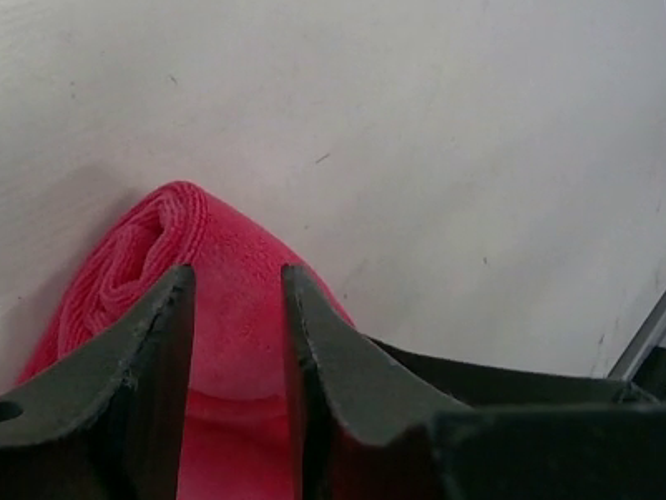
[request] Hey, is the part-rolled pink-red cloth towel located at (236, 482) within 100 mm of your fingertips right now?
[reply] no
